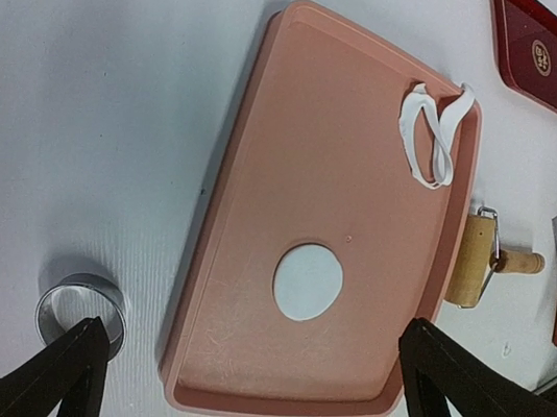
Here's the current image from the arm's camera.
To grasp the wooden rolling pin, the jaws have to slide right.
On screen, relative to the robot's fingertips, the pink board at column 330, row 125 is higher.
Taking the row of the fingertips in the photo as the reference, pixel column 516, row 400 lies below it.
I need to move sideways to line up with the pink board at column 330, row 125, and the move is 0.058 m right.
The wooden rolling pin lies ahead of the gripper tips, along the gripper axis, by 0.171 m.
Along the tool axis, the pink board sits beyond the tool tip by 0.209 m.
